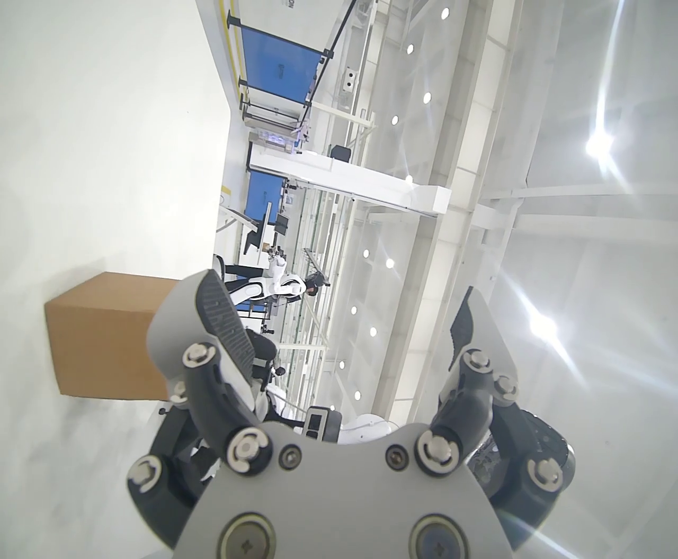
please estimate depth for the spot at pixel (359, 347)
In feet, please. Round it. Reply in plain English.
The picture puts the spot at pixel (359, 347) at a depth of 22 ft.
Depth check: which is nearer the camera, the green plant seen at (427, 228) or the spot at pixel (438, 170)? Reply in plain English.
This image doesn't seem to have a green plant in it.
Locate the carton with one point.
(102, 339)
